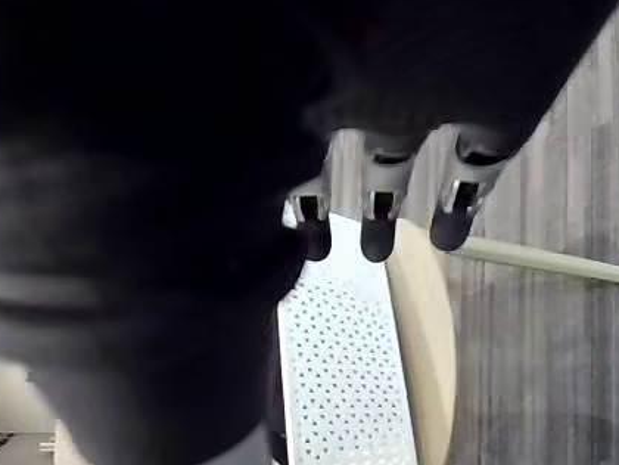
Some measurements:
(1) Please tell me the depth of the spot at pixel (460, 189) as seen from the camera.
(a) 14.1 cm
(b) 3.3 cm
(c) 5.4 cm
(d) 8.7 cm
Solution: (a)
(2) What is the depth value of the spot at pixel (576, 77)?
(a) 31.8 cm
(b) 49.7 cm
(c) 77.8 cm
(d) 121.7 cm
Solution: (c)
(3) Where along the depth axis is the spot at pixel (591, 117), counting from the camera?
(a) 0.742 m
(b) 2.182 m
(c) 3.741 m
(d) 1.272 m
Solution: (a)
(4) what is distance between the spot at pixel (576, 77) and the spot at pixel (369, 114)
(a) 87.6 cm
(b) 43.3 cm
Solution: (a)
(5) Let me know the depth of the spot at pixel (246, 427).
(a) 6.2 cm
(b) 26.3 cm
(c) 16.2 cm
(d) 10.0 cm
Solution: (a)
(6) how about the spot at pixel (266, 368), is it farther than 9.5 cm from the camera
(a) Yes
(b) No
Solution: (b)
